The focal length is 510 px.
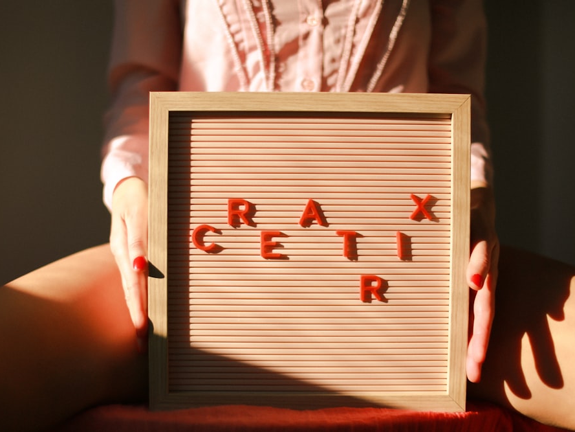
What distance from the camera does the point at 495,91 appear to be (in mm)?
1349

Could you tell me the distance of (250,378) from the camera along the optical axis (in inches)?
22.1

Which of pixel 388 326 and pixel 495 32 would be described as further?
pixel 495 32

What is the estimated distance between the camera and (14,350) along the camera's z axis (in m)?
0.49

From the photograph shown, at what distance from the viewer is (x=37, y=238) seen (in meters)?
1.24

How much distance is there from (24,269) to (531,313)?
1.12 meters

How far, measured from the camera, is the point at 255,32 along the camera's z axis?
29.0 inches

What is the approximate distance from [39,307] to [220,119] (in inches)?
11.2

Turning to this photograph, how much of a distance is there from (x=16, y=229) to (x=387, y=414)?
3.42 feet

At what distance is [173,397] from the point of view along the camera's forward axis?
554 mm

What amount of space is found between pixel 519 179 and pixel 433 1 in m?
0.64

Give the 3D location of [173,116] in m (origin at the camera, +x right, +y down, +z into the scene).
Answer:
(-0.12, -0.11, 0.55)

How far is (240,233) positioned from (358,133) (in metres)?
0.17

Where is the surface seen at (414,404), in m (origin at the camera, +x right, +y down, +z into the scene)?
(0.14, 0.21, 0.57)

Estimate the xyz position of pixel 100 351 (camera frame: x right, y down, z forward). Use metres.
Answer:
(-0.21, 0.15, 0.56)

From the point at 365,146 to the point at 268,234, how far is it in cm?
14

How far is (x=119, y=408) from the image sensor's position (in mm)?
558

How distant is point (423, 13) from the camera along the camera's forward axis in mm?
818

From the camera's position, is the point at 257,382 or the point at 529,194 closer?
the point at 257,382

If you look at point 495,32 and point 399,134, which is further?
point 495,32

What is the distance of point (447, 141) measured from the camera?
562mm
